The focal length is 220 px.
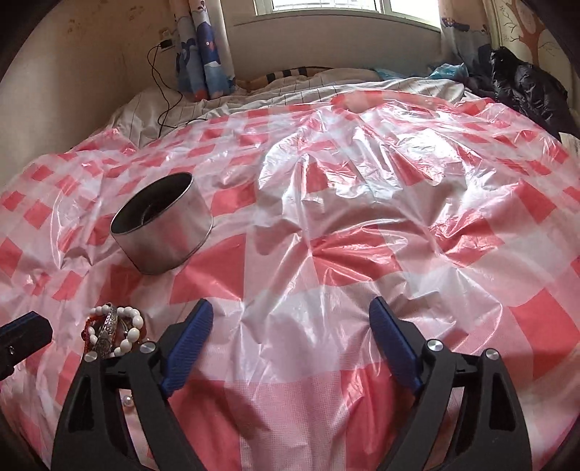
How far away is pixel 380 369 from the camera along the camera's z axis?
0.283 feet

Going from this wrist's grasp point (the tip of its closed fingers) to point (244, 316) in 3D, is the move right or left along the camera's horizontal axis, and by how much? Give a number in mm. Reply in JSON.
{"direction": "left", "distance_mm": 28}

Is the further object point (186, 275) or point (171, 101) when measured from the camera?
point (171, 101)

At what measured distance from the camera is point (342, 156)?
9.95 inches

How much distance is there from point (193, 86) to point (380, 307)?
996 millimetres

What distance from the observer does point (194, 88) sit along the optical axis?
0.690m

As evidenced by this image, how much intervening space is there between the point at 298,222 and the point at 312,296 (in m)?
0.067

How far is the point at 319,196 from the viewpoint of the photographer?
0.659 feet

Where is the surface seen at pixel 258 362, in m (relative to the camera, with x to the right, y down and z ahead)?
(-0.016, 0.057, 0.096)

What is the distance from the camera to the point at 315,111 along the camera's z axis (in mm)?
458

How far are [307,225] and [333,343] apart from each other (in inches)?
3.93

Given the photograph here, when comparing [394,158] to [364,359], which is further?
[394,158]

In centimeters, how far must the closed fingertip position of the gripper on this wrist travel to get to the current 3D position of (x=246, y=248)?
5.6

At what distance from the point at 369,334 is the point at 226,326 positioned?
0.078 metres

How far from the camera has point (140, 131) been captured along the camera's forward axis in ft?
1.914

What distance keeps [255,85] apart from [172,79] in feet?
1.422

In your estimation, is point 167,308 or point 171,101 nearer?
point 167,308

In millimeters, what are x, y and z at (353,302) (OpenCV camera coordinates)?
(36, 34, 122)

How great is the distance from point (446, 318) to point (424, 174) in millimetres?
172

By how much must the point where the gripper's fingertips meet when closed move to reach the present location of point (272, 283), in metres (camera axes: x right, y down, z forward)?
(-0.013, -0.011, 0.009)

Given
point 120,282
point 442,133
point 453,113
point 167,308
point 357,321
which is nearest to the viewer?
point 357,321

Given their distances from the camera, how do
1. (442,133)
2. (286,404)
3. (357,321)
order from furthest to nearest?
(442,133)
(357,321)
(286,404)

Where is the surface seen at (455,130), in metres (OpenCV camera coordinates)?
(0.340, -0.233, 0.322)

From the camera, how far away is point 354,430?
0.213 ft

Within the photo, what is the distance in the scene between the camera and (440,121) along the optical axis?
0.385m

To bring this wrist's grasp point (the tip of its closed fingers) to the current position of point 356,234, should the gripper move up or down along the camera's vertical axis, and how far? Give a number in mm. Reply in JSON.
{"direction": "up", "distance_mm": 43}

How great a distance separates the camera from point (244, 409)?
74 millimetres
